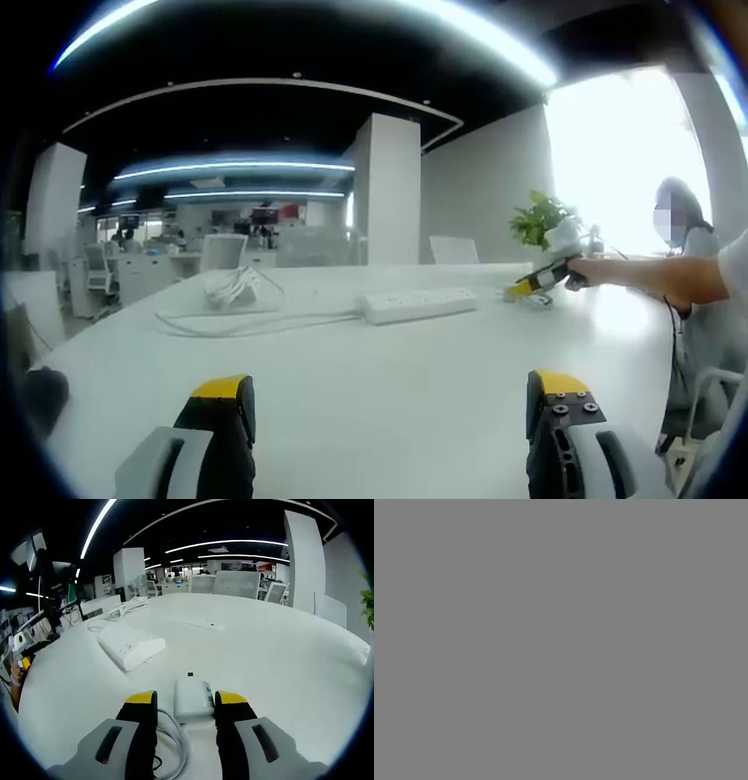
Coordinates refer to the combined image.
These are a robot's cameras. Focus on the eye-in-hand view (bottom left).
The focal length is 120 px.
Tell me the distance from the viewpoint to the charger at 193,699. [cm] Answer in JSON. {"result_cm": 9.7}
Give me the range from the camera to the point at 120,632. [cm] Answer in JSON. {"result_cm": 25.5}
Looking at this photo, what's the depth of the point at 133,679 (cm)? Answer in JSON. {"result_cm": 17.4}
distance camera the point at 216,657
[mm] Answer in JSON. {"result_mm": 210}
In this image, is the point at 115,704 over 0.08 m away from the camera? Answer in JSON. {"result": true}
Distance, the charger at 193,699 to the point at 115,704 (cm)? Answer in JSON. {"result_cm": 11.3}
